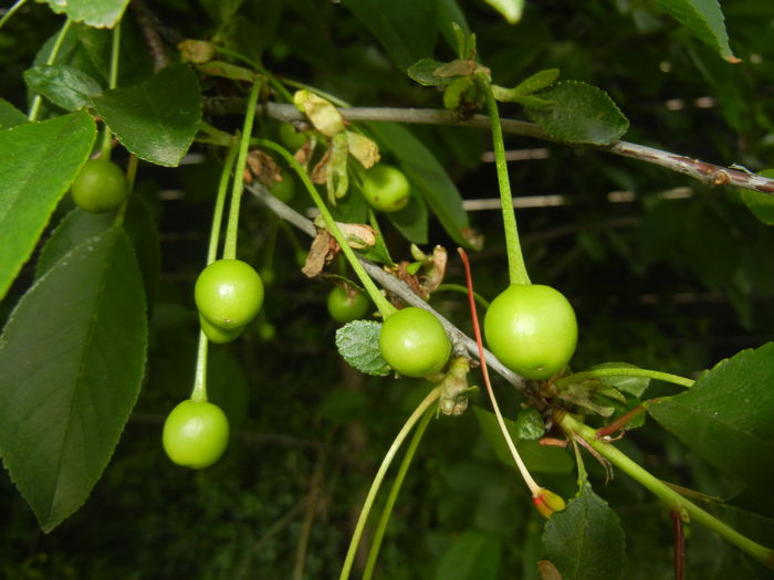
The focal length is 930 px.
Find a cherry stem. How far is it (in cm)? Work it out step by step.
Pixel: (485, 376)
Endpoints: (457, 250), (534, 495)
Apparent span = √((534 − 457)² + (495 − 250)²) = 257 px
Real span ≈ 3.4 cm
Distance = focal length × real span / apparent span = 930 × 3.4 / 257 = 12.3 cm
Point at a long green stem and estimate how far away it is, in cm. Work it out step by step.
Pixel: (505, 192)
Endpoints: (483, 77), (519, 283)
Apparent span = √((519 − 483)² + (283 − 77)²) = 209 px
Real span ≈ 2.7 cm
Distance = focal length × real span / apparent span = 930 × 2.7 / 209 = 12.0 cm
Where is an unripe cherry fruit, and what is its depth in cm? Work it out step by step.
Pixel: (532, 329)
Endpoints: (504, 290), (560, 370)
Apparent span = √((560 − 504)² + (370 − 290)²) = 98 px
Real span ≈ 1.2 cm
Distance = focal length × real span / apparent span = 930 × 1.2 / 98 = 11.4 cm
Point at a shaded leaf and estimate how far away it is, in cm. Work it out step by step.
Pixel: (427, 179)
Endpoints: (385, 123), (477, 246)
Apparent span = √((477 − 385)² + (246 − 123)²) = 154 px
Real span ≈ 2.8 cm
Distance = focal length × real span / apparent span = 930 × 2.8 / 154 = 16.9 cm
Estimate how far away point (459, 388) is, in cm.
12.7
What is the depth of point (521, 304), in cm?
11.4
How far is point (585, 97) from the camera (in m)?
0.127
